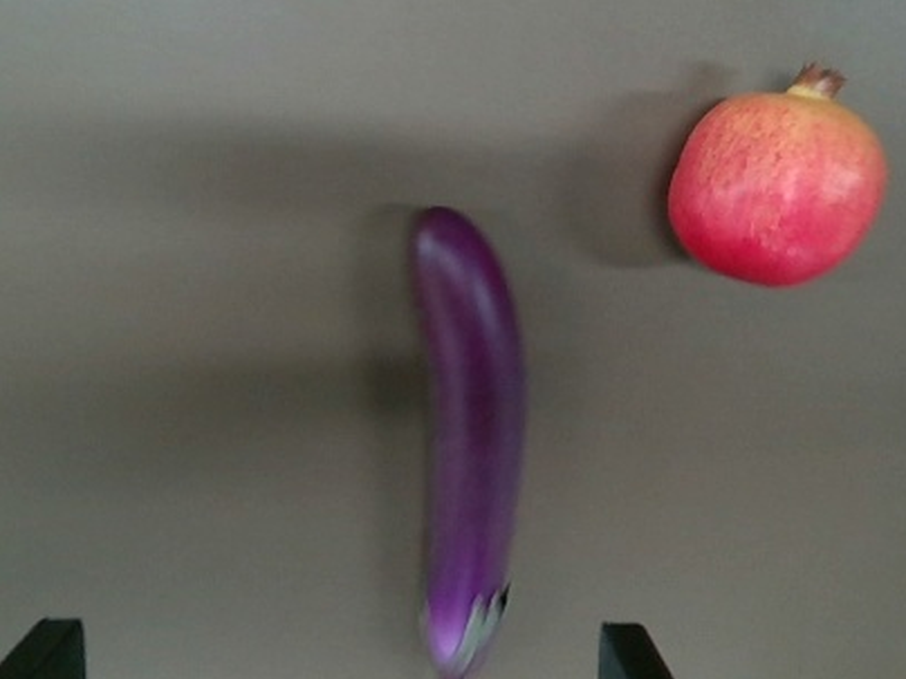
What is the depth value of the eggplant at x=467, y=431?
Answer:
Relative to the camera, the eggplant at x=467, y=431 sits at a depth of 366 millimeters.
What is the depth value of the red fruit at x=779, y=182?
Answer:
Relative to the camera, the red fruit at x=779, y=182 sits at a depth of 317 millimeters.
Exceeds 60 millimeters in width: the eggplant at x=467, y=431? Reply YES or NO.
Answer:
NO
